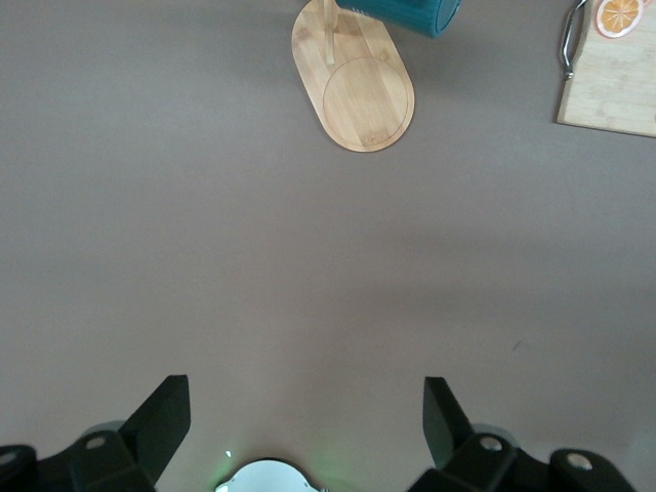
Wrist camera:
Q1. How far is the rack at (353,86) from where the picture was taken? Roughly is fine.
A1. 22 in

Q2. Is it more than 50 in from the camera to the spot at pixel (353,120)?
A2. nope

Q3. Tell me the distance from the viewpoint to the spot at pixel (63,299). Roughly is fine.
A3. 24 in

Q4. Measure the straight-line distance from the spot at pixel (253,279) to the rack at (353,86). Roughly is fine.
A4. 13 in

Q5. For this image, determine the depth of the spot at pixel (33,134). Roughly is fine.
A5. 22 in

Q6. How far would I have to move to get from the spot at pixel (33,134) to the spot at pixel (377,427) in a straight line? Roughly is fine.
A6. 28 in

